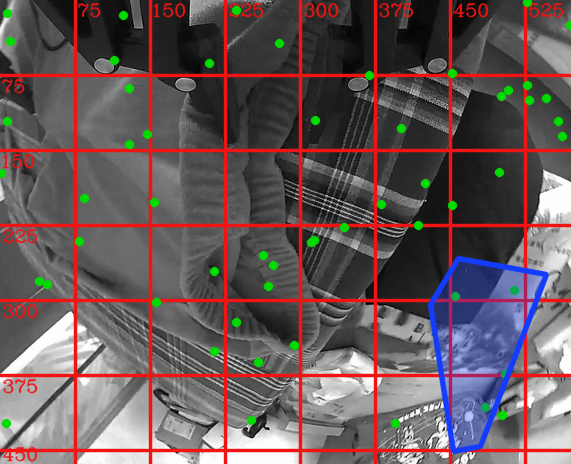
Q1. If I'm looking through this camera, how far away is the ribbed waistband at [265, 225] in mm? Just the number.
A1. 150

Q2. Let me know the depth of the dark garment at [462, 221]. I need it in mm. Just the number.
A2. 206

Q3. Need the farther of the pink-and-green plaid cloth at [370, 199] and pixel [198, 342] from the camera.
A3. pixel [198, 342]

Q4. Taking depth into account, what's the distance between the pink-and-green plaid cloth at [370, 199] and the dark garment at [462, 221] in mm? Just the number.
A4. 139

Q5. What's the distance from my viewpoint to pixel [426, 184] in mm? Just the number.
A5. 121

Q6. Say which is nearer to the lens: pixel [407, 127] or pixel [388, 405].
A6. pixel [407, 127]

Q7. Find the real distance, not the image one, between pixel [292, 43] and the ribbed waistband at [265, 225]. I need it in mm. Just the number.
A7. 96

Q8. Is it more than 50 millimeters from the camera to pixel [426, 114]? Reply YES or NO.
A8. YES

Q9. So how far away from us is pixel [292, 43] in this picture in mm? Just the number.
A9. 99

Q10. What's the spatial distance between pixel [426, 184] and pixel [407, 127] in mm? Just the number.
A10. 31

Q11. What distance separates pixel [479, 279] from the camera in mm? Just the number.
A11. 218

